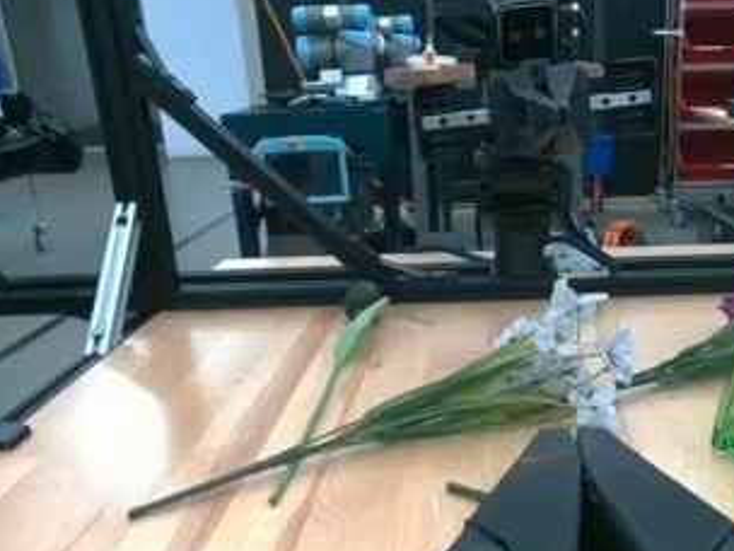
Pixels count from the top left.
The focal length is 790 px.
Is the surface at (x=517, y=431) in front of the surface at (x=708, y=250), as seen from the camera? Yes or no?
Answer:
yes
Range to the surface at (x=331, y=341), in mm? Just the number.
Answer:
685
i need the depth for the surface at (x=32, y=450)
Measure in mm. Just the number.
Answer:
542
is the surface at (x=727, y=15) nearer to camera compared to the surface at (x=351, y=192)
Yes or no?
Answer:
no
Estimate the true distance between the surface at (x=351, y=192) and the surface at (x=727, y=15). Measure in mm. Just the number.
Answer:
2552
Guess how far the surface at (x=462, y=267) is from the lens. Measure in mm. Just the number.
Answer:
797
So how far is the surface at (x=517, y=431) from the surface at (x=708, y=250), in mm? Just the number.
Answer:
450
